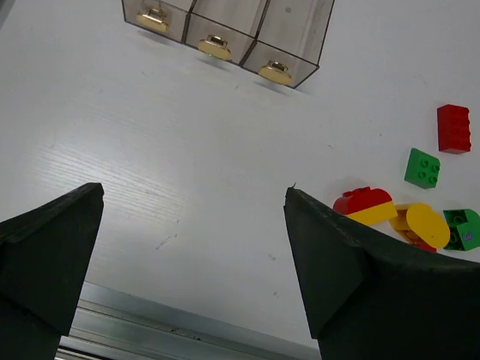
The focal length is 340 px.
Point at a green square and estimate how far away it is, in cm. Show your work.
Position in the image: (423, 167)
Edges: (417, 186), (427, 155)
Size in the image = sqrt((427 - 417)^2 + (186 - 155)^2) = 33 px
Actual size ≈ 4.3 cm
Depth = focal length * actual size / size in the image = 340 * 4.3 / 33 = 44.3 cm
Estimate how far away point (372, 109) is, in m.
0.455
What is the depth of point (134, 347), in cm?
35.6
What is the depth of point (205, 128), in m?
0.410
